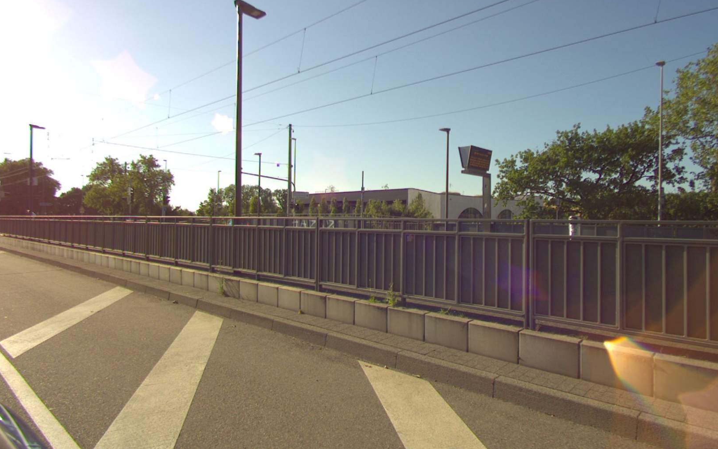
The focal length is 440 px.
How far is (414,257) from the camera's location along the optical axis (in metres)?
4.72

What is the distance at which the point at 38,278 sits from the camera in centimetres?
1023

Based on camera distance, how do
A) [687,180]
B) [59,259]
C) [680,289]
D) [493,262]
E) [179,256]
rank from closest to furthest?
[680,289], [493,262], [179,256], [59,259], [687,180]

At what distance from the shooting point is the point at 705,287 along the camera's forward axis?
305cm

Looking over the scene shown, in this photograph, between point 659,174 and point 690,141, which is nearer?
point 690,141

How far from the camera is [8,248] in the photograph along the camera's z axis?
17.6 metres

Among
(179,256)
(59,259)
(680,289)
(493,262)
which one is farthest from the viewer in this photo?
(59,259)

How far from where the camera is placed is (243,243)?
277 inches

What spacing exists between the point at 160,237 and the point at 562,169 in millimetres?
26130

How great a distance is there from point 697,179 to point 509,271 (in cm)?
2975

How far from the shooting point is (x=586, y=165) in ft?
93.2

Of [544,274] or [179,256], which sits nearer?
[544,274]

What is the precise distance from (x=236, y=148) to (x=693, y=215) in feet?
86.0

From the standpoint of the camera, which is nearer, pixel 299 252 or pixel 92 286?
pixel 299 252

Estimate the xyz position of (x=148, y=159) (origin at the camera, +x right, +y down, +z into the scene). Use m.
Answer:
(-34.00, -10.27, 71.32)

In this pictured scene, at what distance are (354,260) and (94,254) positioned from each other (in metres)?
9.32

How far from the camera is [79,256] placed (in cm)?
1254

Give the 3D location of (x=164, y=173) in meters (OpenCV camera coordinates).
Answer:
(-32.37, -8.16, 73.38)

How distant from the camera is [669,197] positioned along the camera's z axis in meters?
27.0

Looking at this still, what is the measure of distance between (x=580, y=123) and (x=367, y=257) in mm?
29031

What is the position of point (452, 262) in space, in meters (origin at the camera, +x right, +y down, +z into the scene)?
(0.94, 0.36, 4.41)

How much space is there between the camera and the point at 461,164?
15.6 m

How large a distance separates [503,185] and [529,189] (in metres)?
2.82
